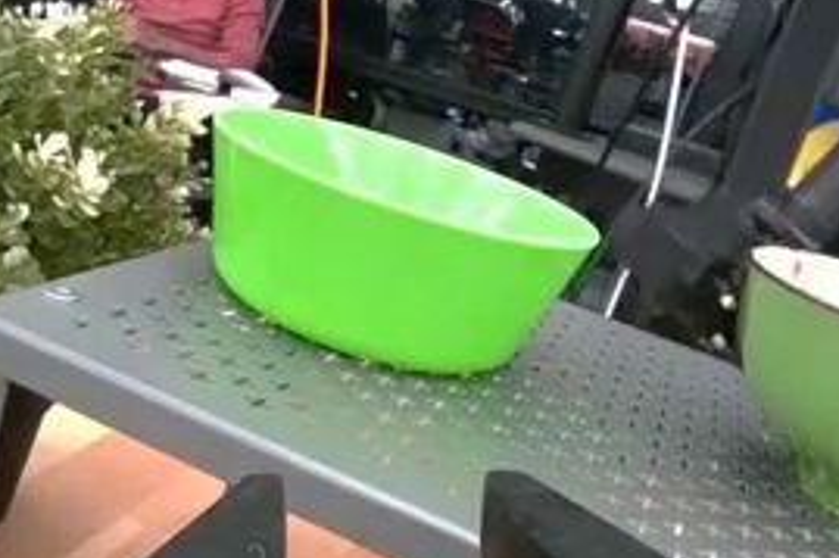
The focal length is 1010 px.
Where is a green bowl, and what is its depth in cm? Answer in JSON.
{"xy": [385, 247], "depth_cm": 26.3}
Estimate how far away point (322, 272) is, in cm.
26.8
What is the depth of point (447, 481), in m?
0.22
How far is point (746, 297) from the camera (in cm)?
28.0
